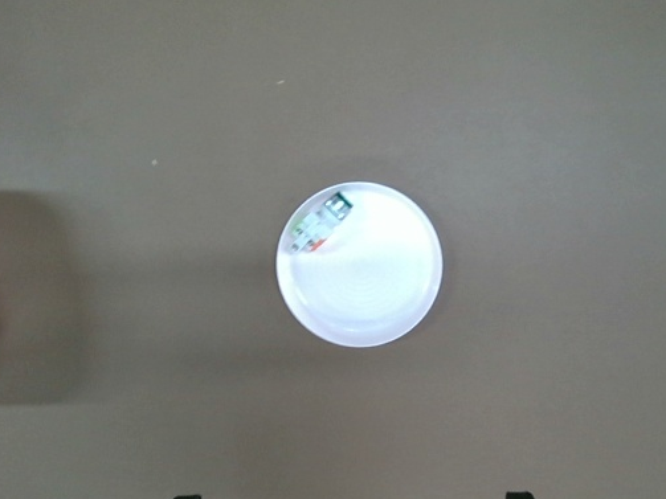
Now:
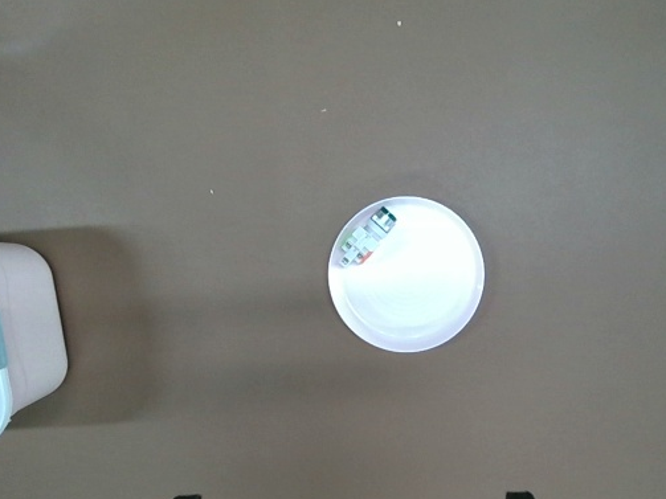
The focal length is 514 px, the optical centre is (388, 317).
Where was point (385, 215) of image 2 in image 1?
[340, 201]
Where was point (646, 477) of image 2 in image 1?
[594, 484]
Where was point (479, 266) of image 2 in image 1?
[437, 261]
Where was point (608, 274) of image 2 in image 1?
[569, 277]
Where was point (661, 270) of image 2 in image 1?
[623, 276]
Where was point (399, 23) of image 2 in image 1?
out of view
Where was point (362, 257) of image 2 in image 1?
[313, 244]
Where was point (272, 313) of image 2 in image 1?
[215, 297]
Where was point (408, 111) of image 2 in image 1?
[371, 90]
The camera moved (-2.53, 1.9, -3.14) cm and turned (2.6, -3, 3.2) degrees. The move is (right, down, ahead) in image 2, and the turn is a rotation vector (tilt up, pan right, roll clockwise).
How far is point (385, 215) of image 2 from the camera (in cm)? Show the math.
Same point in image 1: (340, 201)
Lens distortion: small
Corrected for the turn = (340, 201) rotated by (-2.6, 3, -3.2) degrees = (362, 228)
Shift in x = 362 − 385 = -23 px
Pixels from centre = 362 − 388 = -26 px
Depth = (focal length × move right − pixels from centre × move ahead) ÷ shift = (514 × (-2.53) − (-26) × (-3.14)) ÷ (-23) = (-1300.42 − 81.64) ÷ (-23) = -1382.06 ÷ (-23) = 60.1 cm
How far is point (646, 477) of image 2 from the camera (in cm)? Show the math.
Same point in image 1: (594, 484)
Lens distortion: small
Corrected for the turn = (594, 484) rotated by (-2.6, 3, -3.2) degrees = (640, 501)
Shift in y = 501 − 477 = 24 px
Pixels from centre = 501 − 317 = 184 px
Depth = (focal length × move down − pixels from centre × move ahead) ÷ shift = (514 × 1.9 − 184 × (-3.14)) ÷ 24 = (976.6 − (-577.76)) ÷ 24 = 1554.36 ÷ 24 = 64.8 cm
